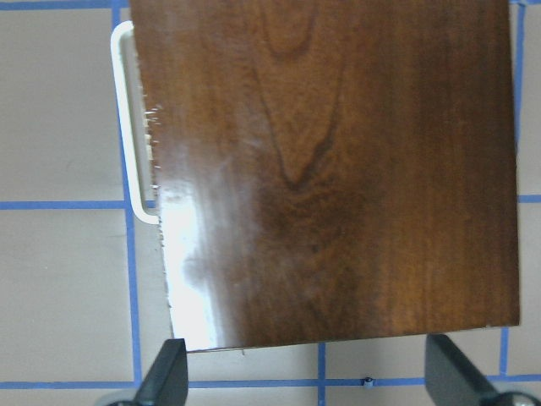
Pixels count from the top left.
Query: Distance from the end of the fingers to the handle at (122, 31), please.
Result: 28.8 centimeters
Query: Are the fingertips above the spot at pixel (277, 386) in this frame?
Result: yes
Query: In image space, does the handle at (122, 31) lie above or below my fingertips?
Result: above
